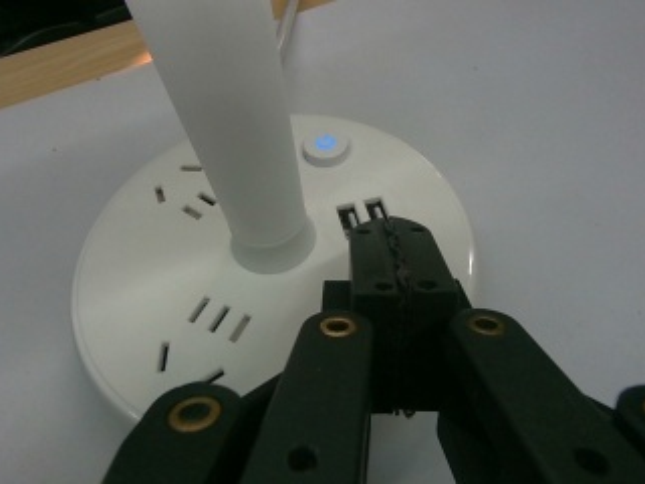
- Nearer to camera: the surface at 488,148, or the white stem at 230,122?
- The white stem at 230,122
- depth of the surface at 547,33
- 23.0 cm
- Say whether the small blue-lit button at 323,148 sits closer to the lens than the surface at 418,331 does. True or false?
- False
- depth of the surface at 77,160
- 19.7 cm
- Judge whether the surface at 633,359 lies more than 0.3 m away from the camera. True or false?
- False
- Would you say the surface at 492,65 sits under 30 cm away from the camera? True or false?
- True
